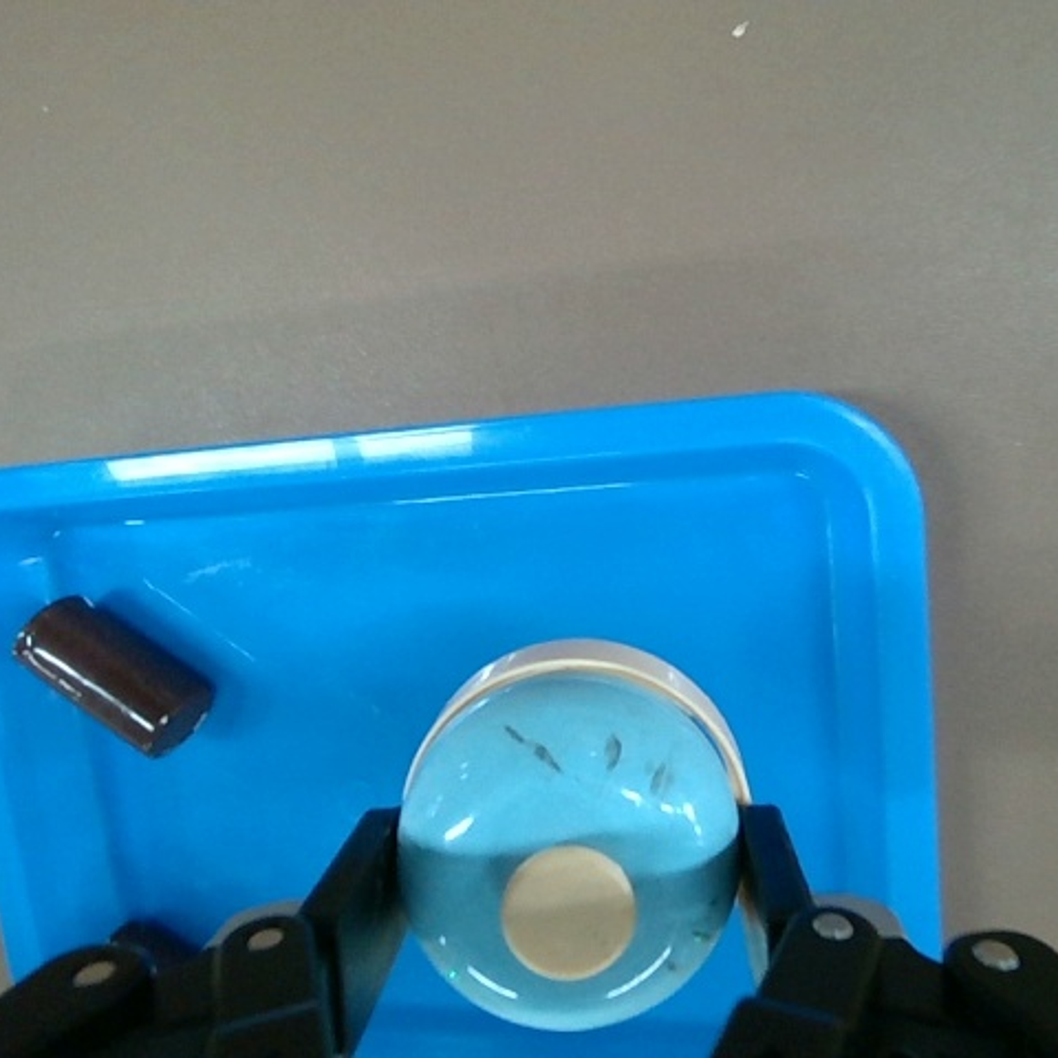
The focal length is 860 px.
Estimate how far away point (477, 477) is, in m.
0.262
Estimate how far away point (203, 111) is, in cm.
27.9
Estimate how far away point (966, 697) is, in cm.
26.3
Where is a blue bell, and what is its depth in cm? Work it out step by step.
Location: (569, 871)
Edge pixels: (401, 817), (736, 852)
Apparent span = √((736 − 401)² + (852 − 817)²) = 337 px
True span ≈ 5.3 cm
Depth = focal length × true span ÷ apparent span = 860 × 5.3 ÷ 337 = 13.5 cm
